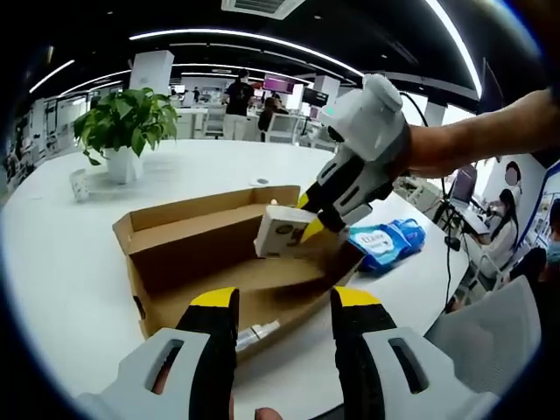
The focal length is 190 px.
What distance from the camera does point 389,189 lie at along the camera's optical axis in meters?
0.159

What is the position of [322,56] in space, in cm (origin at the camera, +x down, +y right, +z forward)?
(-389.3, 91.6, 348.3)

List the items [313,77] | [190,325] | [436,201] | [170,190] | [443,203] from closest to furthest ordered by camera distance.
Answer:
[190,325], [170,190], [443,203], [436,201], [313,77]

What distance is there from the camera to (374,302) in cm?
8.7

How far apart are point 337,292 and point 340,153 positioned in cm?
17.3

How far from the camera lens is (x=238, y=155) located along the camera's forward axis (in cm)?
80.3

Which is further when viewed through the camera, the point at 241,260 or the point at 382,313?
the point at 241,260

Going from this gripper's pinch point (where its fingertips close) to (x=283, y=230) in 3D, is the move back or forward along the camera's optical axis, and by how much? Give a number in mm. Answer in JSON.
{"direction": "forward", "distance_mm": 84}

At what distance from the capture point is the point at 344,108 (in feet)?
0.451

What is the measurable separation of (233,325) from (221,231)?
18.0 cm

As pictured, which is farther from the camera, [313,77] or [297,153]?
[313,77]

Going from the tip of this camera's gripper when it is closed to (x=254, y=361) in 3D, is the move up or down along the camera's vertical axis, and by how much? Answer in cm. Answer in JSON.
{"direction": "down", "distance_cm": 13.8}

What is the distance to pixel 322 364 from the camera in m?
0.175

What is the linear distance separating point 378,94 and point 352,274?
0.819 feet

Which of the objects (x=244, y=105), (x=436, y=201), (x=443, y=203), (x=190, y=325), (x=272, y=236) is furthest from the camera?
(x=244, y=105)

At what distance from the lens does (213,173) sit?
587 millimetres

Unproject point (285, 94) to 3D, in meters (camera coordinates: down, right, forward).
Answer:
(-2.190, -0.019, 3.061)

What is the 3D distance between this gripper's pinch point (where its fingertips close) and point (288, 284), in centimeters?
17.3

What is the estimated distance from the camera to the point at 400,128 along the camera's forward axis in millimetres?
125

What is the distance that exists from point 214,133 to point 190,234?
3107 millimetres

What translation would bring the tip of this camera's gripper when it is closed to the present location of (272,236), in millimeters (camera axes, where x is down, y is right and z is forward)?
(-18, -14, 85)

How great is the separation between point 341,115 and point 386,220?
52.0 centimetres

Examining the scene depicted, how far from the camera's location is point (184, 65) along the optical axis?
3.942m

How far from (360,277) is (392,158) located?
10.18 inches

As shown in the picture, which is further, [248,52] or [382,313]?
[248,52]

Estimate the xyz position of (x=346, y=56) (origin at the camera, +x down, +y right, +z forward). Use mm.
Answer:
(-4009, 1567, 3455)

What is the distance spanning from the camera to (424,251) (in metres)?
0.438
